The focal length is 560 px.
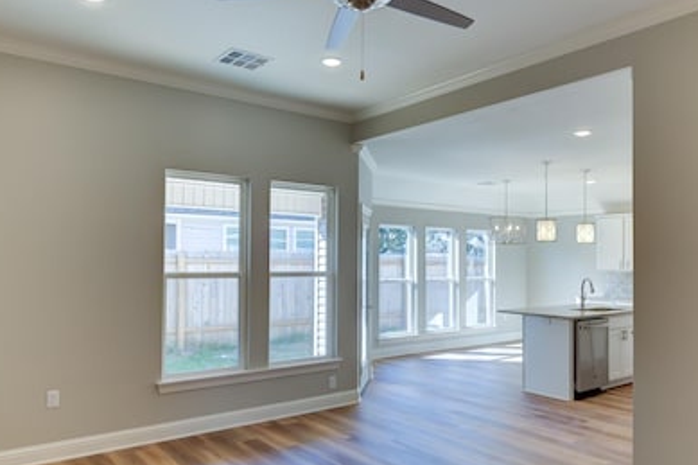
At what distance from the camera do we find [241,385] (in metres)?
4.91

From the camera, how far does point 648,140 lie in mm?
3204

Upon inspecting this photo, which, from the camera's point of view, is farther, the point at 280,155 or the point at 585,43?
the point at 280,155

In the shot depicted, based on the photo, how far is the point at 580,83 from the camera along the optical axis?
3.62 meters

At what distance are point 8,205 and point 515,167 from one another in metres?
5.95

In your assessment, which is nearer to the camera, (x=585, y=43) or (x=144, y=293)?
(x=585, y=43)

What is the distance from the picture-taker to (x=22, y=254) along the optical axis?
398 centimetres

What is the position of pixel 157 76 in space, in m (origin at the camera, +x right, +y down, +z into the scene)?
(-1.52, -1.24, 4.55)

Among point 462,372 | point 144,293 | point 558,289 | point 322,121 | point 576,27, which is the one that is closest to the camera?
point 576,27

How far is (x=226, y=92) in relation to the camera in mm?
4901

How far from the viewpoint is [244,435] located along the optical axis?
4594mm

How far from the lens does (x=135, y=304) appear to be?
14.5ft

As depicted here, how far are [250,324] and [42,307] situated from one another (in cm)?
164

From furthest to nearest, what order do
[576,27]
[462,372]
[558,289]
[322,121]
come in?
1. [558,289]
2. [462,372]
3. [322,121]
4. [576,27]

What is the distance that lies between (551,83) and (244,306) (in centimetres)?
311

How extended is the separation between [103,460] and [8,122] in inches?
96.6

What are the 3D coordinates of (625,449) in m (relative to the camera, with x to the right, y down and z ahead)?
(2.13, 1.67, 4.13)

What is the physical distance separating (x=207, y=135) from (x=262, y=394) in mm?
2330

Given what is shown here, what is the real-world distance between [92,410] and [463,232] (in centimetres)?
690

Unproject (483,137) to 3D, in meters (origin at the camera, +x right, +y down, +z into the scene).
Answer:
(1.43, -1.00, 5.84)

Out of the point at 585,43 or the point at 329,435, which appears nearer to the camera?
the point at 585,43

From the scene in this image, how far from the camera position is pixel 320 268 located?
5576 mm

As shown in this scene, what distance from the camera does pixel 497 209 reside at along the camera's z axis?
10.3 m
